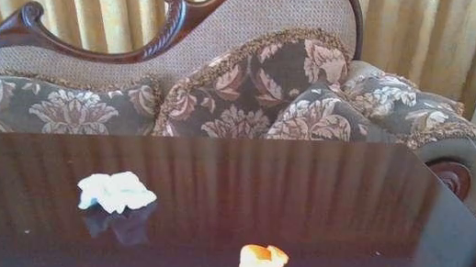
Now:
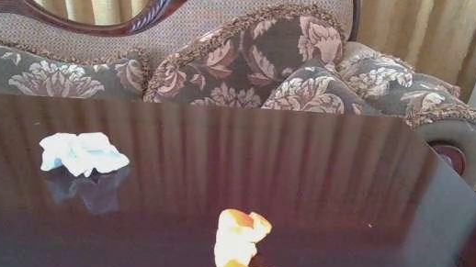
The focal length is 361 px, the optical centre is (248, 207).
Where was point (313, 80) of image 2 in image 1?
[320, 102]
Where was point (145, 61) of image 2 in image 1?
[157, 86]
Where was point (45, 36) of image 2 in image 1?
[62, 65]
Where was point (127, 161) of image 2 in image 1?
[154, 197]
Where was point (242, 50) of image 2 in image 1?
[249, 74]
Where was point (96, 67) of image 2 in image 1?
[110, 93]
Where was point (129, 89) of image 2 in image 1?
[142, 113]
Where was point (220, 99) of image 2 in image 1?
[229, 121]
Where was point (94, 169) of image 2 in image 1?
[126, 206]
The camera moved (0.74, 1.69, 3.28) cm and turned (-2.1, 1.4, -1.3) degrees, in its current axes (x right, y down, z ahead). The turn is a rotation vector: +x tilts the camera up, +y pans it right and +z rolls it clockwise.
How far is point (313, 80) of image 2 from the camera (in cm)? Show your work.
Same point in image 1: (320, 102)
Lens distortion: small
With the camera's turn undone = (320, 102) rotated by (2.1, -1.4, 1.3) degrees = (314, 90)
Parallax in y = 90 − 80 = 10 px
Pixels from centre = 90 − 207 = -117 px
Depth = (focal length × move down − pixels from centre × move ahead) ÷ parallax = (361 × 1.69 − (-117) × 3.28) ÷ 10 = (610.09 − (-383.76)) ÷ 10 = 993.85 ÷ 10 = 99.4 cm
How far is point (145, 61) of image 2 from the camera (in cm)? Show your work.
Same point in image 1: (157, 86)
Lens distortion: small
With the camera's turn undone = (157, 86) rotated by (2.1, -1.4, 1.3) degrees = (149, 68)
Parallax in y = 68 − 61 = 7 px, too small to triangulate
Estimated depth ≈ 140.6 cm
